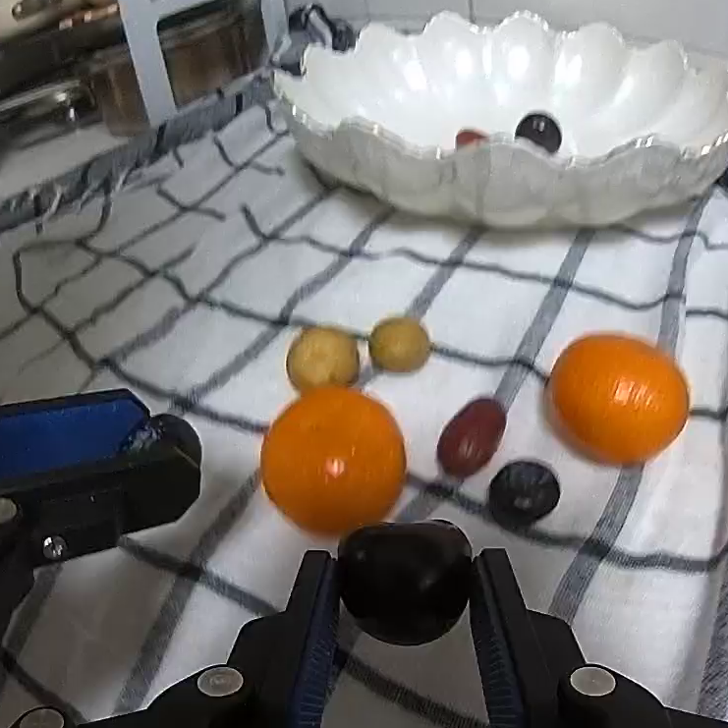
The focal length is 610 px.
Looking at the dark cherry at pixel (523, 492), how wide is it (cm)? 2.1 cm or so.
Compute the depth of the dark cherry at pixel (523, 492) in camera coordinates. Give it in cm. About 17.7 cm from the camera.
